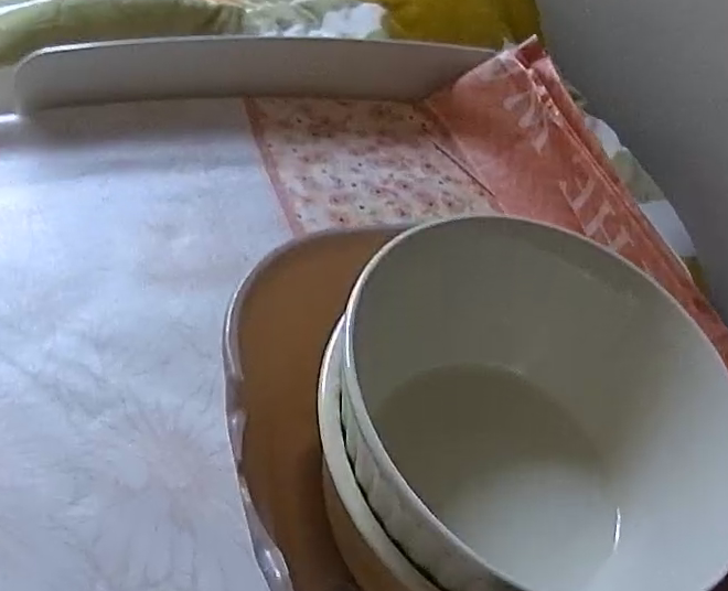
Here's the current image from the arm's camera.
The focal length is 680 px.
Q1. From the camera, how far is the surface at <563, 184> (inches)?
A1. approximately 13.1 in

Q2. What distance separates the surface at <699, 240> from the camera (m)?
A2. approximately 0.856 m

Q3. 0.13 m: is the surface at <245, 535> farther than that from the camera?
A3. yes

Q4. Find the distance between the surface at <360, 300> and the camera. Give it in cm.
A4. approximately 15.1 cm

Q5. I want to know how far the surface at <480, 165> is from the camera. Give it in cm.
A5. approximately 36.1 cm

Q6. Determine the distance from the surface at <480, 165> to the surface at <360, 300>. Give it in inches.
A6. approximately 9.1 in

